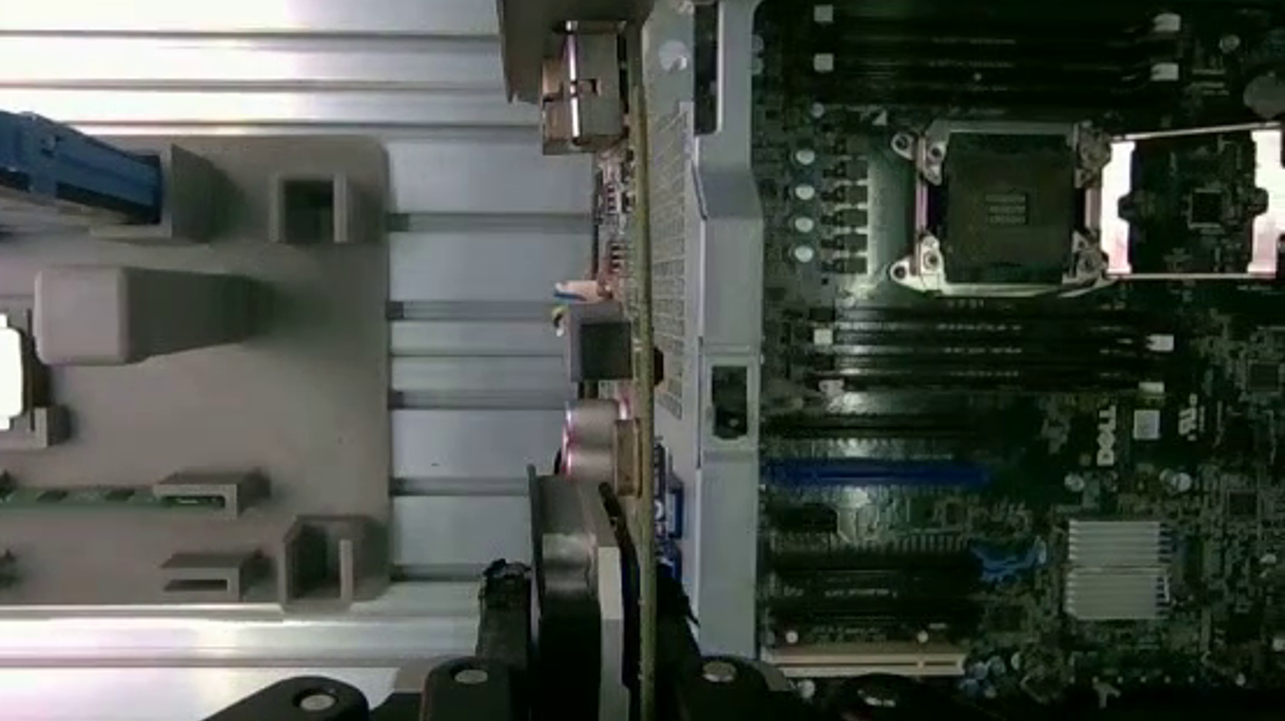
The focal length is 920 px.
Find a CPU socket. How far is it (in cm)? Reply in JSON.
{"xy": [1003, 188], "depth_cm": 39.3}
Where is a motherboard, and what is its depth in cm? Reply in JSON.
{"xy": [1024, 432], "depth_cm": 39.8}
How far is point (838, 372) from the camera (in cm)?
39.3
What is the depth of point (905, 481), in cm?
39.7
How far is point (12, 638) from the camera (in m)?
0.41
